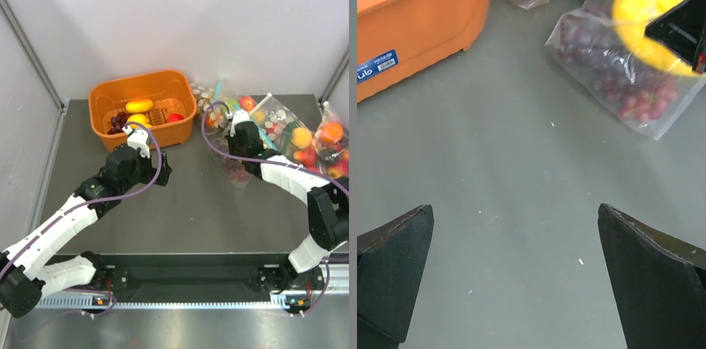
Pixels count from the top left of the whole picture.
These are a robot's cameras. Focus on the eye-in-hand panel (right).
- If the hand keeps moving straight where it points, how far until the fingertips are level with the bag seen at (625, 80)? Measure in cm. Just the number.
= 28.0
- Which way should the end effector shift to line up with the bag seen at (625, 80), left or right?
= right
